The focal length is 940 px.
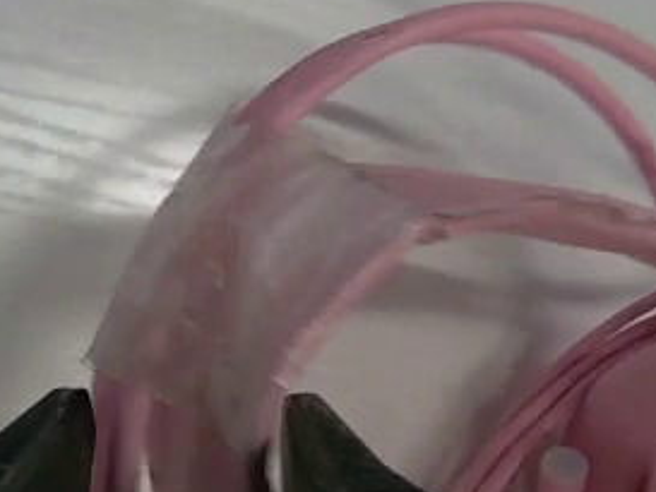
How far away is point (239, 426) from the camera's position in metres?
0.147

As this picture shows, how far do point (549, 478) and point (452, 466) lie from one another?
0.026 meters

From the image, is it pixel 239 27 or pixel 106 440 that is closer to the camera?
pixel 106 440

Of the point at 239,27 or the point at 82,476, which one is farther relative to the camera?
the point at 239,27

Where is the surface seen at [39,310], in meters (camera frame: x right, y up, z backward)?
(-0.060, -0.013, -0.190)

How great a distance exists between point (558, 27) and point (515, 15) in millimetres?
18

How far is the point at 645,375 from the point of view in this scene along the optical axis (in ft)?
0.727

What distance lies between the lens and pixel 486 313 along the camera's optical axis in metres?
0.254

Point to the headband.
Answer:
(231,265)

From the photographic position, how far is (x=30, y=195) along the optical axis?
19.1 centimetres

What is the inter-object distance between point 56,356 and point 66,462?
3.07 inches

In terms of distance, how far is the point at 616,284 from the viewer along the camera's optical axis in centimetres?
28.0

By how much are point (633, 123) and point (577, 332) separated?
63mm

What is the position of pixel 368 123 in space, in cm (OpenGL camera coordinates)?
(0.9, 3.0, -23.7)

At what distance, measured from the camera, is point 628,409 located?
0.730 feet

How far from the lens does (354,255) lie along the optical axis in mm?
150

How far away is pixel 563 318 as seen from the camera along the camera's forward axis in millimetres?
268

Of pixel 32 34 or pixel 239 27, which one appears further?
pixel 239 27
